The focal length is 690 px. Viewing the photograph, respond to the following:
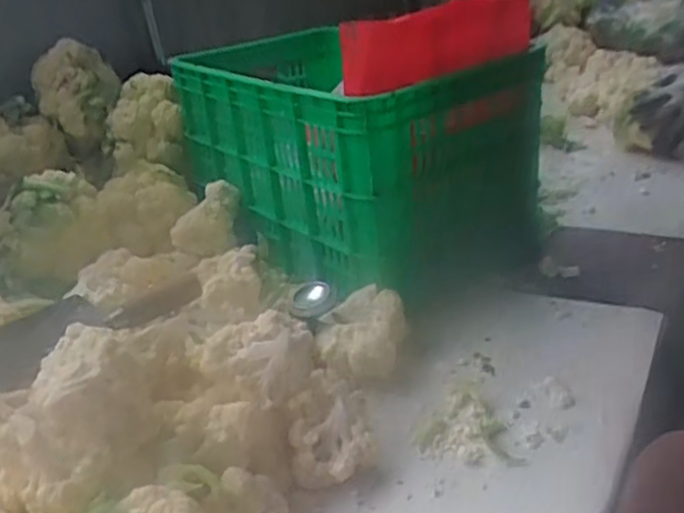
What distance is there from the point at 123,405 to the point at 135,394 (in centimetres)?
1.5

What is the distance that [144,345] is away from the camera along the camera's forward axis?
0.659m

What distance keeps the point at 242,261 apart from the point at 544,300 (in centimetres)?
40.3

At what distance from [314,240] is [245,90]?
0.220 metres

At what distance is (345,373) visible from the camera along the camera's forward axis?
0.766 m

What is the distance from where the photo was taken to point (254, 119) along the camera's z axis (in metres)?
0.935

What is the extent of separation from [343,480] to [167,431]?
0.168 metres

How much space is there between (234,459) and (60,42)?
840 millimetres

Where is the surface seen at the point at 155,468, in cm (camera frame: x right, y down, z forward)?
(-16.4, 18.6, 60.5)

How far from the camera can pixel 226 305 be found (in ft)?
2.456

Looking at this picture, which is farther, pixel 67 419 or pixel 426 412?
pixel 426 412

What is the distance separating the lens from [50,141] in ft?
3.684

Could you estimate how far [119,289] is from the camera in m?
0.795

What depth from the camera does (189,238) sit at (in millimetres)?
1012

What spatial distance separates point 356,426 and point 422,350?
0.176 meters

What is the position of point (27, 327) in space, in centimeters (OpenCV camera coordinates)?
(-30.4, 6.9, 66.8)

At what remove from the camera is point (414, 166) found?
84.2 cm

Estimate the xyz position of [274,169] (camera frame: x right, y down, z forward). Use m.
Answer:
(-0.093, -0.119, 0.945)

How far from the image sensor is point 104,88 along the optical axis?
115.6cm

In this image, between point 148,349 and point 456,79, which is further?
point 456,79

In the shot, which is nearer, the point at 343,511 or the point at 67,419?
the point at 67,419

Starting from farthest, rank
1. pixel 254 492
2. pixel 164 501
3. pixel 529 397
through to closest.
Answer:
1. pixel 529 397
2. pixel 254 492
3. pixel 164 501

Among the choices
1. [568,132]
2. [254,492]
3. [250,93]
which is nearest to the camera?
[254,492]
